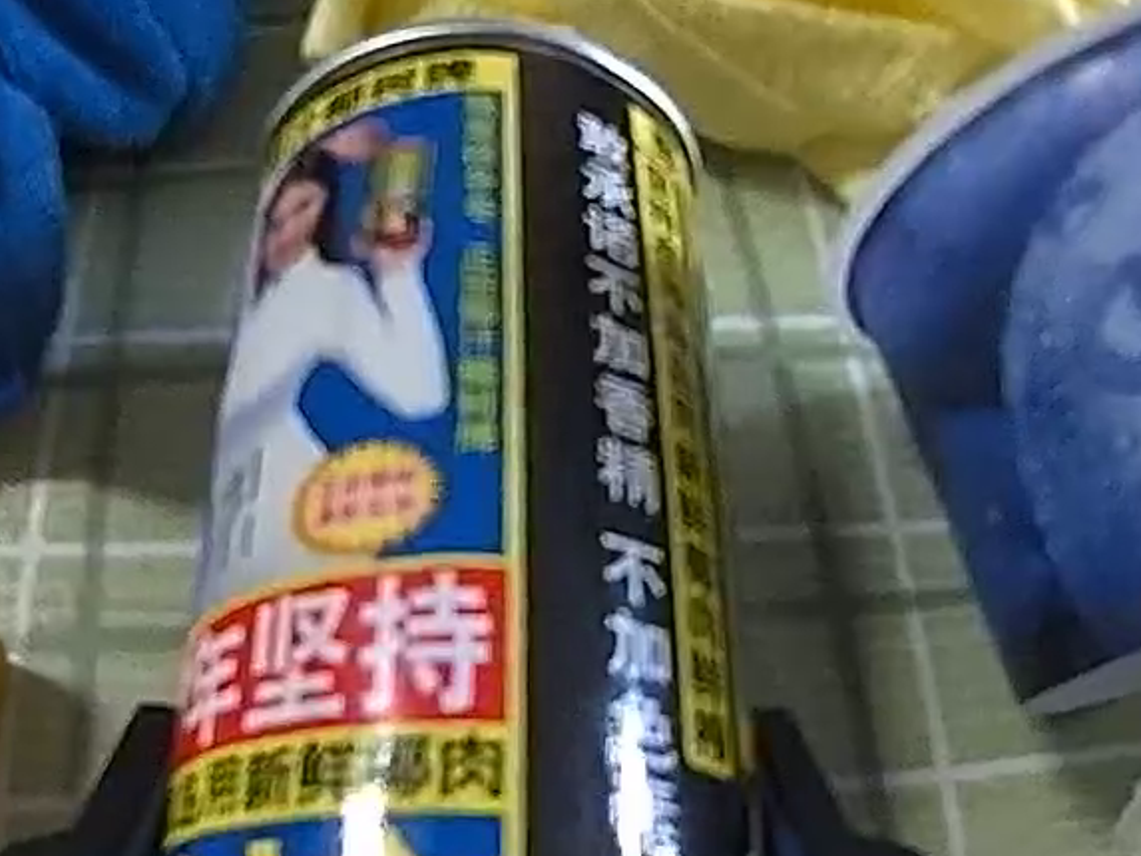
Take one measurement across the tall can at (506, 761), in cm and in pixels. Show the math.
Physical span: about 4.5 cm
Edge pixels: (175, 740), (744, 777)
Span in the image = sqrt((744 - 175)^2 + (777 - 740)^2) = 570 px
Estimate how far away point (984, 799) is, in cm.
12.6
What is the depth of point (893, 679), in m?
0.14
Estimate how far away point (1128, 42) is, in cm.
9.1
